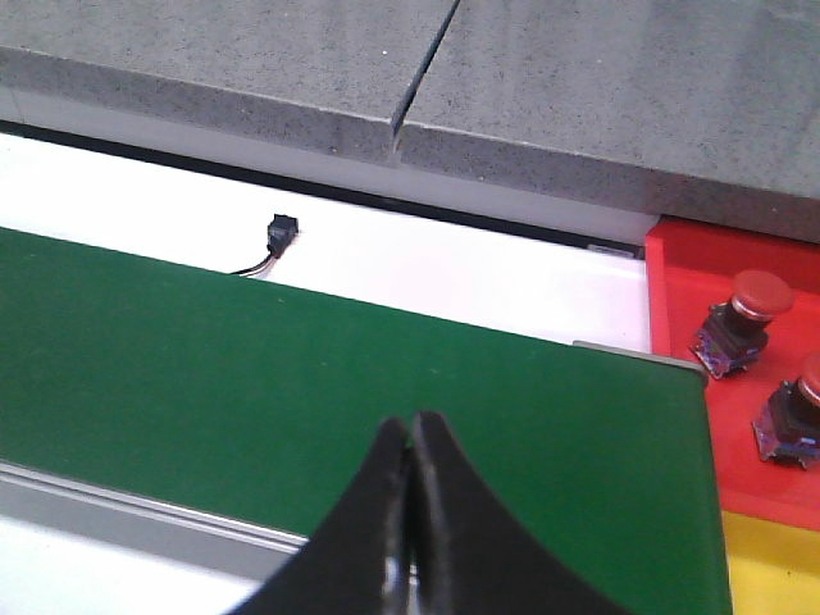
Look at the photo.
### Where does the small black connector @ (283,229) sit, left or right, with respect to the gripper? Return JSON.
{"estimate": "left"}

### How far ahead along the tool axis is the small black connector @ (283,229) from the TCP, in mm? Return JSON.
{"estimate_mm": 404}

